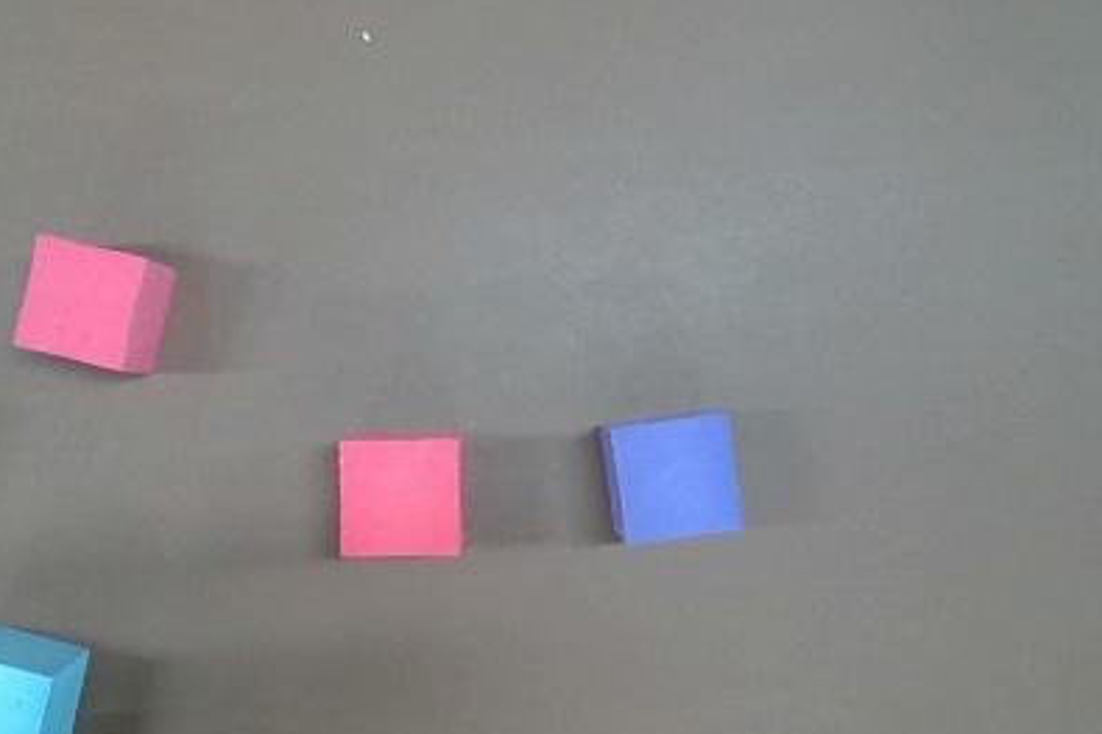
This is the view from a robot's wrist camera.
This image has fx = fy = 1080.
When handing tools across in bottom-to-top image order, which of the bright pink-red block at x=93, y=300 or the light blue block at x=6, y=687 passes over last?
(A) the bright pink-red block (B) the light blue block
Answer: A
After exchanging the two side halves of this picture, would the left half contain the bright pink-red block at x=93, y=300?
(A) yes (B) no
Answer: B
